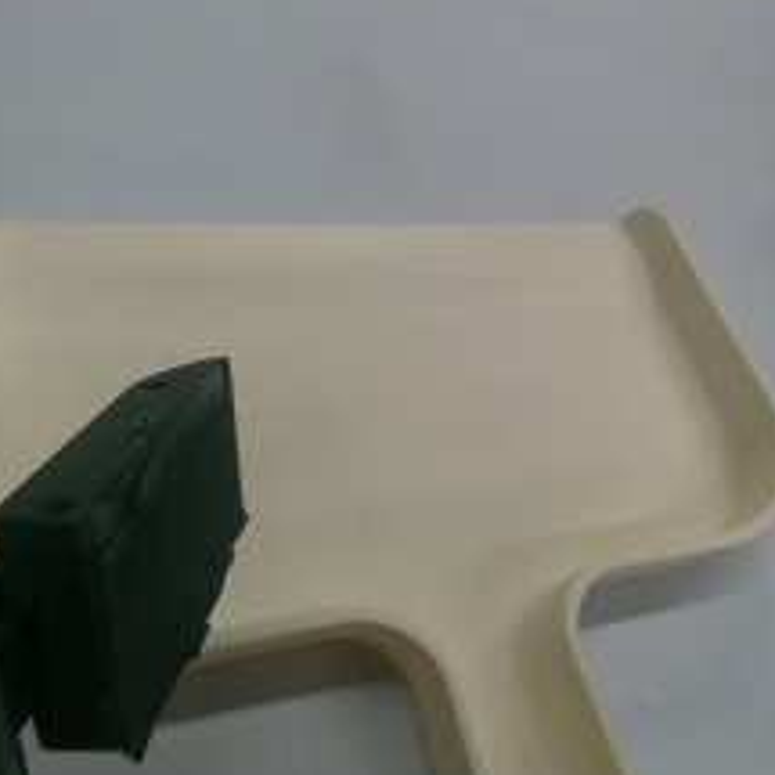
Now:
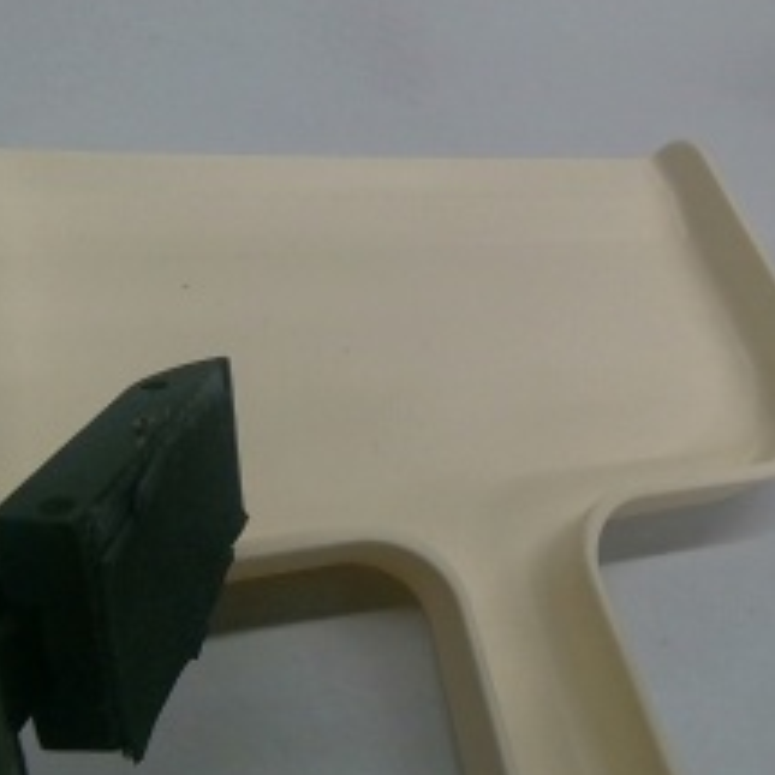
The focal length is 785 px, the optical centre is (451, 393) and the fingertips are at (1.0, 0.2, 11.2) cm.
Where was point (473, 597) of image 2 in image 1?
[456, 667]
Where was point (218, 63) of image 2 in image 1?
[198, 134]
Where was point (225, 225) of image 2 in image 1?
[205, 294]
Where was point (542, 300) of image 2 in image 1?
[516, 366]
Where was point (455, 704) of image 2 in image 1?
out of view
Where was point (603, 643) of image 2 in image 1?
[584, 712]
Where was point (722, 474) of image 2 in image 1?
[695, 540]
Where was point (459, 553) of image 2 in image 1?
[441, 625]
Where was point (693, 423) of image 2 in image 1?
[665, 487]
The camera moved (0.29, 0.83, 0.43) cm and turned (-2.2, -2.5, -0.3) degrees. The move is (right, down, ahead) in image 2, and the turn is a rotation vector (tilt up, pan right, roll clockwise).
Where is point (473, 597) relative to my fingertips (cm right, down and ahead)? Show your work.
Match in image 1: (456, 667)
Lens distortion: small
Without the rotation = (456, 667) rotated by (2.2, 2.5, 0.3) degrees = (489, 634)
Parallax in y = 634 − 597 = 37 px
Pixels from centre = 634 − 393 = 241 px
Depth = (focal length × move down − pixels from centre × move ahead) ÷ parallax = (785 × 0.83 − 241 × 0.43) ÷ 37 = (651.55 − 103.63) ÷ 37 = 547.92 ÷ 37 = 14.8 cm
Right of the camera = (x − centre x) × depth ÷ focal length = (473 − 451) × 14.8 ÷ 785 = 0.4 cm
Down from the camera = (y − centre y) × depth ÷ focal length = (597 − 393) × 14.8 ÷ 785 = 3.8 cm
Offset = (right, down, depth) − fingertips = (0.4, 3.8, 14.8) − (1.0, 0.2, 11.2) = (-0.6, 3.6, 3.6) cm
Between the fingers? no
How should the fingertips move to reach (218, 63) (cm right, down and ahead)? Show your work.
Match in image 1: (198, 134)
Lens distortion: small
Without the rotation = (198, 134) rotated by (2.2, 2.5, 0.3) degrees = (234, 103)
Parallax in y = 103 − 63 = 40 px
Pixels from centre = 103 − 393 = -290 px
Depth = (focal length × move down − pixels from centre × move ahead) ÷ parallax = (785 × 0.83 − (-290) × 0.43) ÷ 40 = (651.55 − (-124.7)) ÷ 40 = 776.25 ÷ 40 = 19.4 cm
Right of the camera = (x − centre x) × depth ÷ focal length = (218 − 451) × 19.4 ÷ 785 = -5.8 cm
Down from the camera = (y − centre y) × depth ÷ focal length = (63 − 393) × 19.4 ÷ 785 = -8.2 cm
Offset = (right, down, depth) − fingertips = (-5.8, -8.2, 19.4) − (1.0, 0.2, 11.2) = (-6.8, -8.4, 8.2) cm
Between the fingers? no
